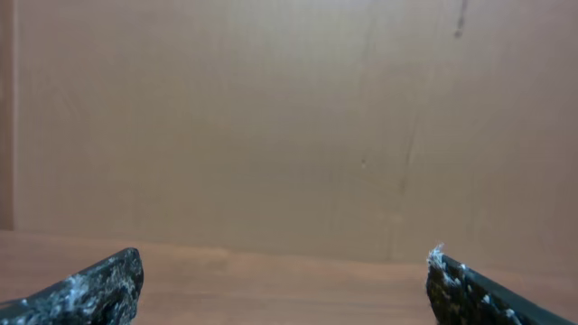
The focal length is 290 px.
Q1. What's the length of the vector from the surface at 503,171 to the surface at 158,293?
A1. around 76.3 centimetres

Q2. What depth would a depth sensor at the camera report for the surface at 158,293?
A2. around 47.1 centimetres

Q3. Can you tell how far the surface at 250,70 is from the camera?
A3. around 59.3 centimetres

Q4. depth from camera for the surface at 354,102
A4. around 62.1 centimetres

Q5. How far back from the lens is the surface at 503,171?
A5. around 67.6 centimetres

